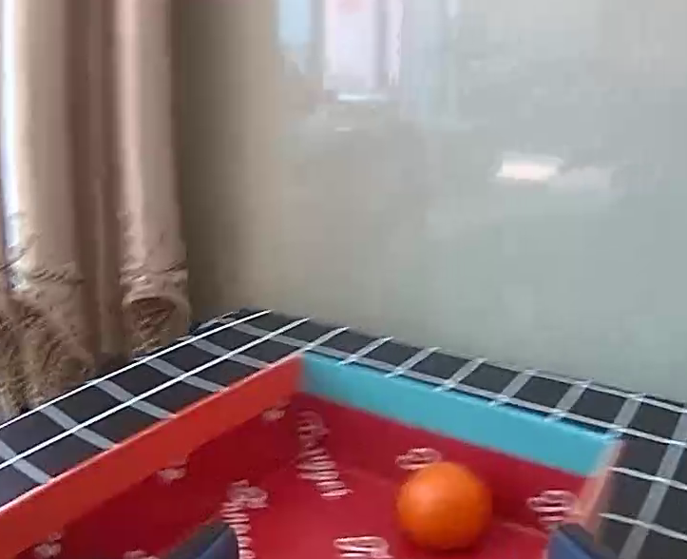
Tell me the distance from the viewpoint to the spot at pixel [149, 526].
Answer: 272 millimetres
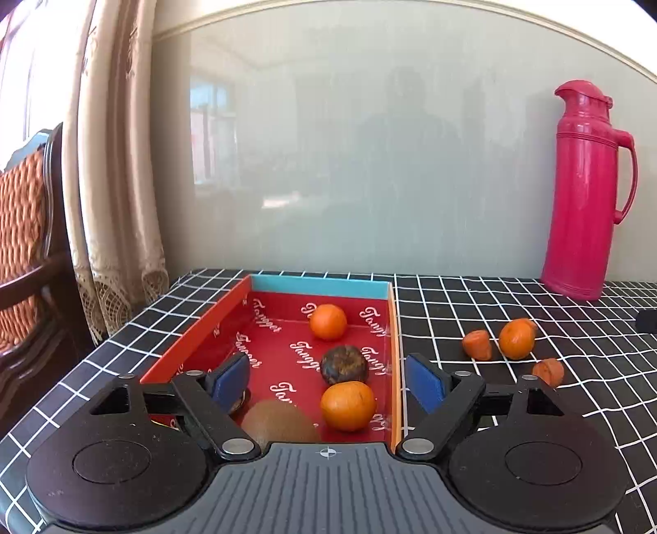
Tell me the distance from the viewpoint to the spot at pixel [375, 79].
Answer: 427 millimetres
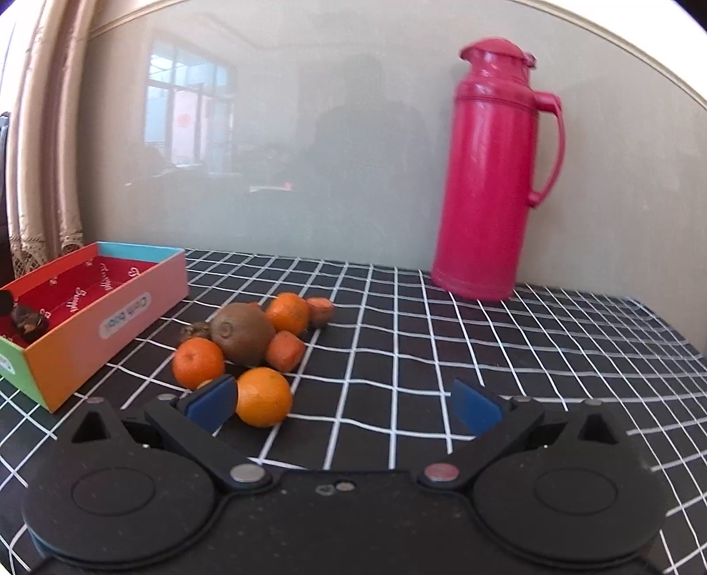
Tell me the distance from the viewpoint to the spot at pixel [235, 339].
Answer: 222 millimetres
